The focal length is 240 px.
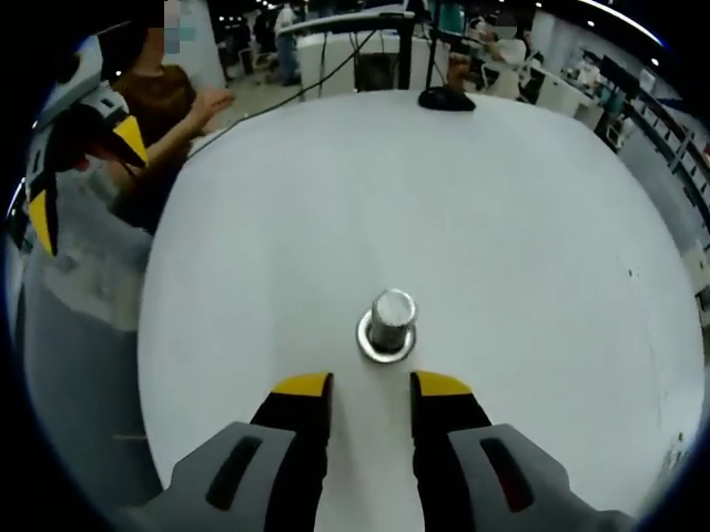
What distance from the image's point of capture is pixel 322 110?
31.8 centimetres

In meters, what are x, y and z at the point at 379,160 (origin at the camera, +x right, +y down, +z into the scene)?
(0.018, -0.122, 0.239)

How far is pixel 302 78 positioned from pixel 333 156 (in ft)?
5.814

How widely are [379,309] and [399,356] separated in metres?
0.059

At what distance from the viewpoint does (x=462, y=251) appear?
0.179 m

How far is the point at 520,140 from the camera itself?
0.279 meters

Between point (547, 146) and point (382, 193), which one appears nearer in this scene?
point (382, 193)

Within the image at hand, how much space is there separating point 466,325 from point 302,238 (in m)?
0.144

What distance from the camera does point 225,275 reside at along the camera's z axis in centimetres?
17.6

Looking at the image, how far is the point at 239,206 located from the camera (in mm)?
215

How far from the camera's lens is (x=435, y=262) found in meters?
0.175

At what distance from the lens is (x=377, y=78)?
5.093ft

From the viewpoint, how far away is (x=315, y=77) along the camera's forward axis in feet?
4.276

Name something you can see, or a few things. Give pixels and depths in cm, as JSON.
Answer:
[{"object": "bolt", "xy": [391, 319], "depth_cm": 8.8}]

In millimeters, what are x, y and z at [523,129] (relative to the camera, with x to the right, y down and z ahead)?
(297, -265, 303)

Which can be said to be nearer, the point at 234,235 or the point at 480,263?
the point at 480,263

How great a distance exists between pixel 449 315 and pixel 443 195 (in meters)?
0.118

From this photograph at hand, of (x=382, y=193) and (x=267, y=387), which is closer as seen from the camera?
(x=267, y=387)
